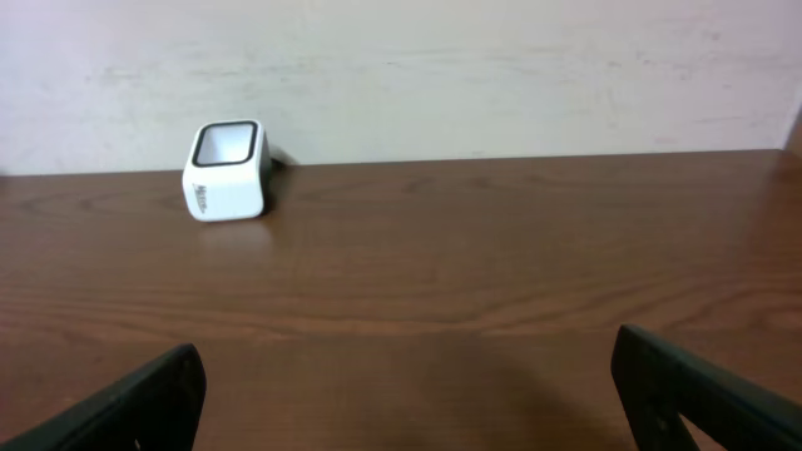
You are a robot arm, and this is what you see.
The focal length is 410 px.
My fingers vs the white barcode scanner: how far apart, left to right (centimetres)? Answer in a sentence.
Answer: Centering the tool tip on the white barcode scanner calls for a sideways translation of 19.6 cm left.
If the gripper moves 60 cm in the direction it points, is it still short of the white barcode scanner, or not? Reply YES or NO.
Answer: NO
